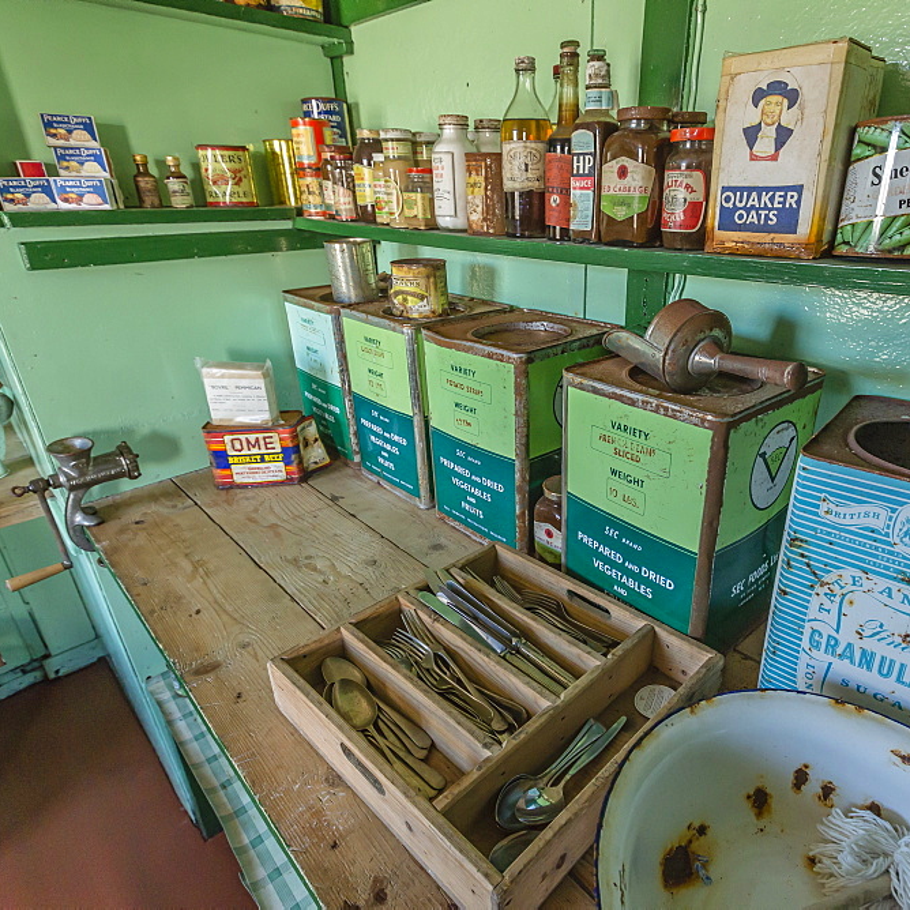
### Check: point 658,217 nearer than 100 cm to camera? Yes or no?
Yes.

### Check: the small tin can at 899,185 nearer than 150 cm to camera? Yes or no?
Yes.

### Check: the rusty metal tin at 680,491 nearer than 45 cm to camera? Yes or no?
No.

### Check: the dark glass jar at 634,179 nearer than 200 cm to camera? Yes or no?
Yes.

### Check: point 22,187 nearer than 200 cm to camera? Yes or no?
Yes.

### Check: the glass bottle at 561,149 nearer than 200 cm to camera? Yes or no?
Yes.

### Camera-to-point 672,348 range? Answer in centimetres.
77.4 cm.

